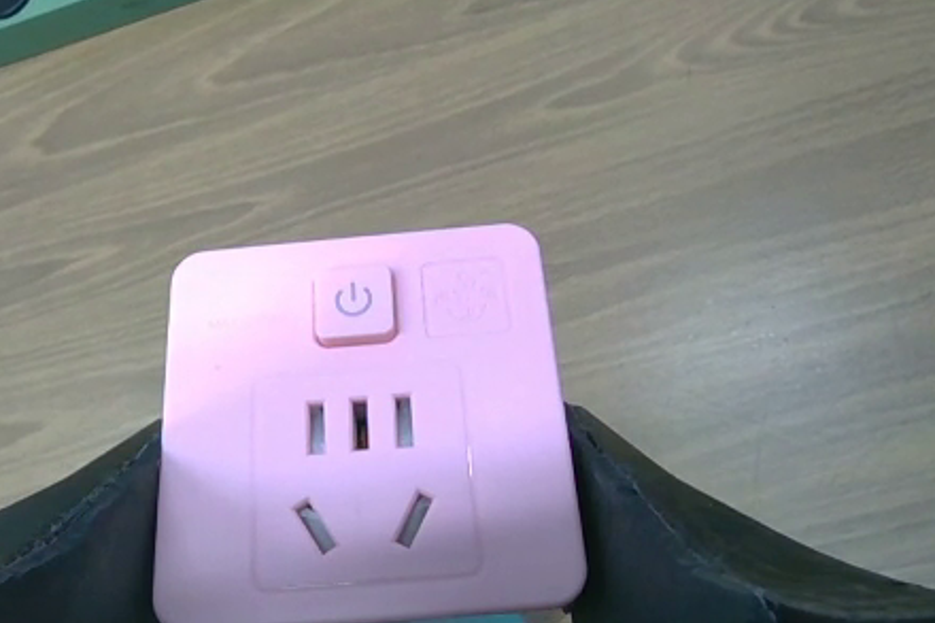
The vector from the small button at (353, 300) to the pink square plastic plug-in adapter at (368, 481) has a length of 2.7cm.
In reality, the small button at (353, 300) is 1.2cm wide.
